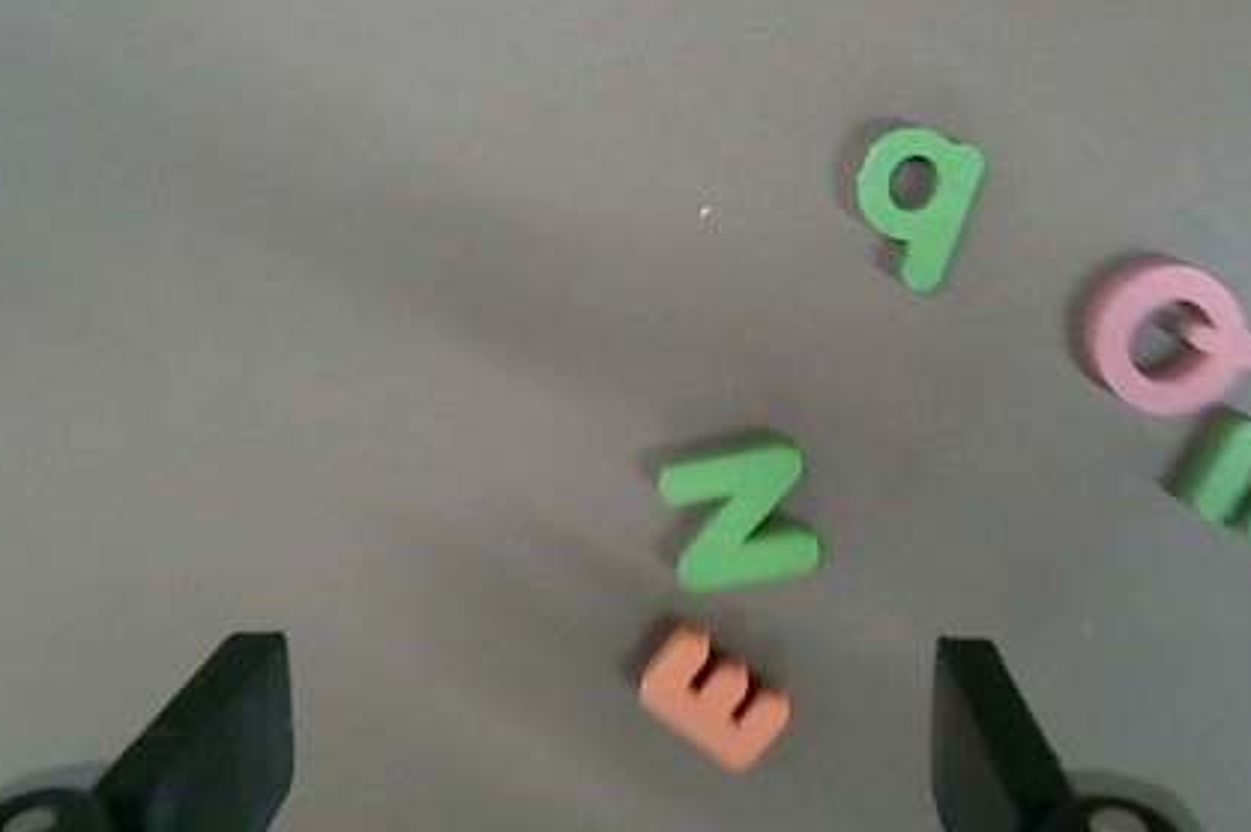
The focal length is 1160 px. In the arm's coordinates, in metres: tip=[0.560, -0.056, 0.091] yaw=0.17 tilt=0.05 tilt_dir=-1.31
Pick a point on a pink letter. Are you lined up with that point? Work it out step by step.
Pink letter: pixel (1228, 348)
Going straight down, the gripper lands at: (635, 486)
Offset right in the picture ≈ 0.128 m
Offset up in the picture ≈ 0.031 m
Picture right, in the arm's axes = (cos(yaw), sin(yaw)) = (cos(0.17), sin(0.17)) = (0.986, 0.169)
Picture up, in the arm's axes = (-sin(yaw), cos(yaw)) = (-0.169, 0.986)
Move = offset right × picture right + offset up × picture up = 0.128 × (0.986, 0.169) + 0.031 × (-0.169, 0.986) = (0.121, 0.052) m
New position = tip + move = (0.560, -0.056) + (0.121, 0.052) = (0.681, -0.004) m
Distance to move = √(0.121² + 0.052²) = 0.132 m
Lined up (within 0.02 m)? 0.132 ≥ 0.02, so no
